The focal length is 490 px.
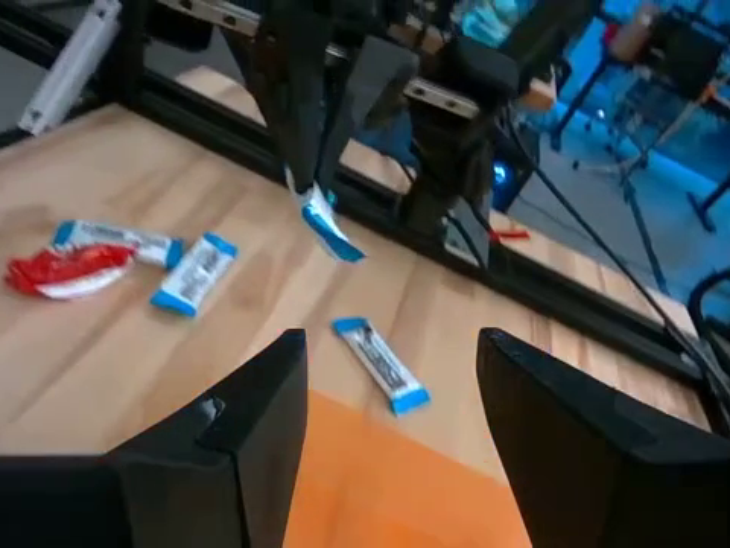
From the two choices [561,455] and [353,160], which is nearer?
[561,455]

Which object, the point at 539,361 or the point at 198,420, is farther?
the point at 539,361

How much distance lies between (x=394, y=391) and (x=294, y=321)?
0.098 metres

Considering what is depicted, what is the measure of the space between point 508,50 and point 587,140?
4.240 meters

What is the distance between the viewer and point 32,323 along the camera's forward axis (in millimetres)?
316

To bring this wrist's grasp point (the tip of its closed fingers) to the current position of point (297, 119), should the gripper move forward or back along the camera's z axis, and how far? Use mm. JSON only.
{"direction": "forward", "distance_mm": 104}

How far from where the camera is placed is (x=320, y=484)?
0.308 meters

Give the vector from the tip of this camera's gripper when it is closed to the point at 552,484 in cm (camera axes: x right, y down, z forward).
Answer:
(2.0, 1.5, -3.2)

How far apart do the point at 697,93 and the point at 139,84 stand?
12.501 ft

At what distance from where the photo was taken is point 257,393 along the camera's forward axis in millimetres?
72

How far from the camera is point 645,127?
3881 mm

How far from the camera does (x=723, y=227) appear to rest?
12.673 feet

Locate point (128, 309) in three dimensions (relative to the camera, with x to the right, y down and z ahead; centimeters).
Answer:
(-16.9, 2.6, 35.1)

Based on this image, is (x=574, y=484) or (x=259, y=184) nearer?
(x=574, y=484)

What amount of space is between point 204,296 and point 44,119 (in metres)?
0.250

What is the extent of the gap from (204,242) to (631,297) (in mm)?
522

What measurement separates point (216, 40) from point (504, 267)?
39.9 centimetres

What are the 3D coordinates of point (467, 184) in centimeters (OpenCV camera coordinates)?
(10.1, -8.8, 48.9)

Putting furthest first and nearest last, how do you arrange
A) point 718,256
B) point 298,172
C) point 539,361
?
1. point 718,256
2. point 298,172
3. point 539,361

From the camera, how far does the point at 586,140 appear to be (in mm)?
4172

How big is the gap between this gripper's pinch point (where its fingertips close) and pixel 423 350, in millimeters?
332

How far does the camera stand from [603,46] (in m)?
3.510

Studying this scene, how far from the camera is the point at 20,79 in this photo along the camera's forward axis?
1944 mm

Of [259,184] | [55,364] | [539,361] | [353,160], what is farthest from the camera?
[353,160]

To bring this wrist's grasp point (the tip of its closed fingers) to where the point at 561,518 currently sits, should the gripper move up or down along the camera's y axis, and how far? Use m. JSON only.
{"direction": "down", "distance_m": 0.020}

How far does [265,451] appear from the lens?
0.068m

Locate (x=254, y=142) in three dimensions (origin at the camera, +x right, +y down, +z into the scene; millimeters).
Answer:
(-125, -149, 558)
